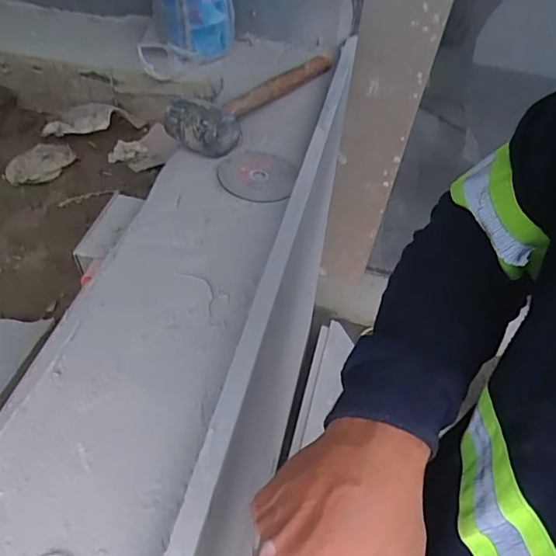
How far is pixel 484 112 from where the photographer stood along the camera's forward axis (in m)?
1.257

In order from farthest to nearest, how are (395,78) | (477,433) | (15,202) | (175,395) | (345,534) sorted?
(395,78), (15,202), (175,395), (477,433), (345,534)

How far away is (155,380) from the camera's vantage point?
0.440 metres

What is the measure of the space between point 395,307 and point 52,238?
581mm

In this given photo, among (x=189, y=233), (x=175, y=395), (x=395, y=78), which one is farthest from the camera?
(x=395, y=78)

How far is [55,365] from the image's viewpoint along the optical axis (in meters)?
0.445

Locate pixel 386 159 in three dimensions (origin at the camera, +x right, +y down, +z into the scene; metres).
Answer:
(0.280, -0.306, 1.296)

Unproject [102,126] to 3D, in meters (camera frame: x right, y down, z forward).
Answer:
(-0.311, -0.269, 0.890)

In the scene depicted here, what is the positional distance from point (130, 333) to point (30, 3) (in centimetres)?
93.9

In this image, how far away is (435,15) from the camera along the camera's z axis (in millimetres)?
1061

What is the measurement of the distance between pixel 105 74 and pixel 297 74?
353 mm

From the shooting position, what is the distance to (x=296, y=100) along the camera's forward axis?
0.827m

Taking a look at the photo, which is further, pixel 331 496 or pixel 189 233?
pixel 189 233

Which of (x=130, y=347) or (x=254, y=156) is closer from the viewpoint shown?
(x=130, y=347)

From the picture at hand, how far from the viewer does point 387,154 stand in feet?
4.182

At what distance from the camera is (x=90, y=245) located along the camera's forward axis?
1.985 ft

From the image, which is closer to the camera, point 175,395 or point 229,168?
point 175,395

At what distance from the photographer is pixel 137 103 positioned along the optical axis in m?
0.933

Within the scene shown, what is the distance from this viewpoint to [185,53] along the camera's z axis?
85.1 cm

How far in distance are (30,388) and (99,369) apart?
0.185ft

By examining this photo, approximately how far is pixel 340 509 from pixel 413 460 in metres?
0.047

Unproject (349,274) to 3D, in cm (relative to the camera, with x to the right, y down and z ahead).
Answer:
(22.5, -1.1, 158.9)

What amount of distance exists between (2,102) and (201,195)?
25.68 inches
